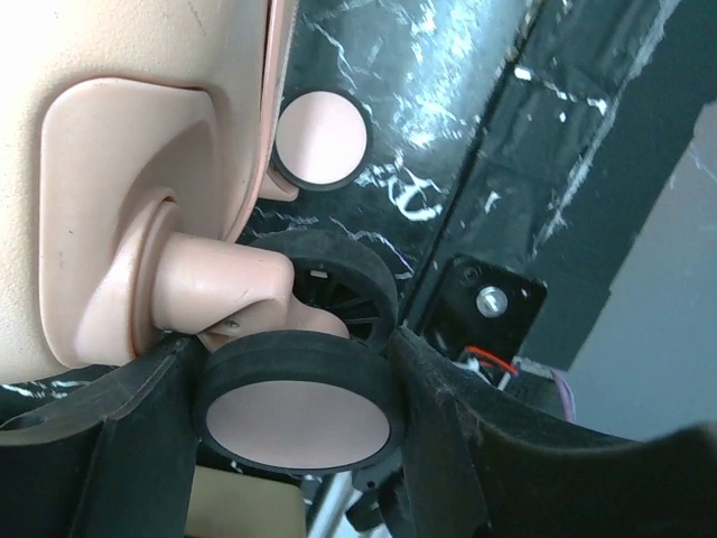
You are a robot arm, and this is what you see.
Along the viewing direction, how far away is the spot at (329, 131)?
Maybe 28.7 cm.
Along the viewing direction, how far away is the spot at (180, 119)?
Maybe 10.3 cm.
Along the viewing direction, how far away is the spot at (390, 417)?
Maybe 11.8 cm.
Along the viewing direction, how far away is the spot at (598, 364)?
Maybe 36.0 cm.
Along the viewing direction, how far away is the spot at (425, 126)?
Maybe 29.8 cm.
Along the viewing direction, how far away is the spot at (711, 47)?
Maybe 29.9 cm.
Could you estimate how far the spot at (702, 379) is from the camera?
I'd estimate 37.2 cm.
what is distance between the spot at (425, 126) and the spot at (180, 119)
That's roughly 21.7 cm.
